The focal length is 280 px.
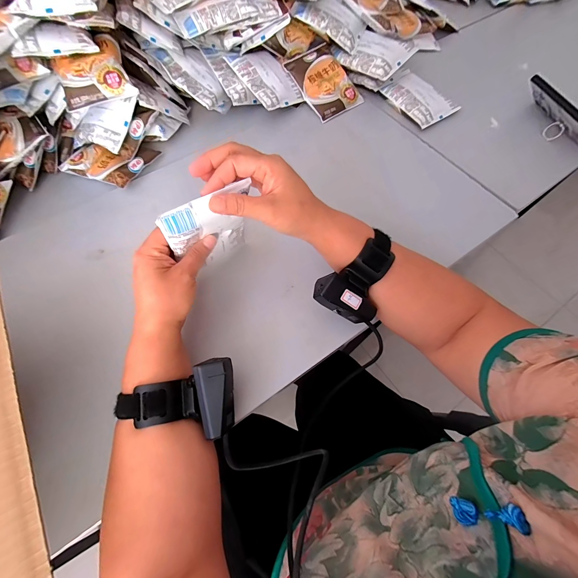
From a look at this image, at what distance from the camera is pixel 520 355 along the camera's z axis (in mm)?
243

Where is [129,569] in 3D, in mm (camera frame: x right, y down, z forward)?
(-118, 207, 209)

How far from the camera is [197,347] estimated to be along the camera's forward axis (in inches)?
13.40

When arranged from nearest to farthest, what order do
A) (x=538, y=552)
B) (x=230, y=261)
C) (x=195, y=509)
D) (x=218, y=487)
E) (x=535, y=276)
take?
(x=538, y=552) → (x=195, y=509) → (x=218, y=487) → (x=230, y=261) → (x=535, y=276)

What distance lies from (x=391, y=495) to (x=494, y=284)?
1600 millimetres

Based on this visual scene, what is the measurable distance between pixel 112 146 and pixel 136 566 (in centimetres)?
49.6

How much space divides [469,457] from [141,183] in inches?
21.02

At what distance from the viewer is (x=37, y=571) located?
178 millimetres

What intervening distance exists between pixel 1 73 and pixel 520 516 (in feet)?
2.403

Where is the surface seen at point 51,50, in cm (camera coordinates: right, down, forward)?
(-31.5, -31.6, 37.4)

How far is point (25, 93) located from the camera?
412 millimetres

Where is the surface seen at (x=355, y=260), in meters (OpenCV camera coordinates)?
(0.071, -0.030, 0.300)

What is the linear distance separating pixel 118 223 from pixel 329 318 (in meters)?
0.339

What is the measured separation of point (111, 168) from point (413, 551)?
1.903 ft

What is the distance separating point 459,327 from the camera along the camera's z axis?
0.306 m

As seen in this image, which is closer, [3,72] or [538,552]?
[538,552]

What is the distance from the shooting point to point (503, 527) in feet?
0.613

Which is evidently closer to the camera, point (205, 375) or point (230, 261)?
point (205, 375)

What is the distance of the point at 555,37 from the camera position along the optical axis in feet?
2.599

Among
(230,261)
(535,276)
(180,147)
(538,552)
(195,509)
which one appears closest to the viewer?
(538,552)

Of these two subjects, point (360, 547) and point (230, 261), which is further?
point (230, 261)

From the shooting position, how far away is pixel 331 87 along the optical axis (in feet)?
1.686

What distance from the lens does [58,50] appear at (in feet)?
1.238
